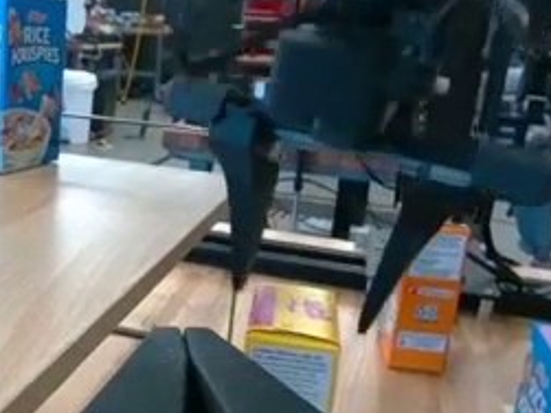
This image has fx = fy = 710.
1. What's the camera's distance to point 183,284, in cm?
72.3 cm.
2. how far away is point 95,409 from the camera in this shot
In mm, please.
73 mm.
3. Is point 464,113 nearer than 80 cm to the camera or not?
Yes.
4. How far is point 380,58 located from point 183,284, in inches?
18.4 in.
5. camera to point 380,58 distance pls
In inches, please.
11.7 in.
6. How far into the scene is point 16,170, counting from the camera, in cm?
47.8 cm.
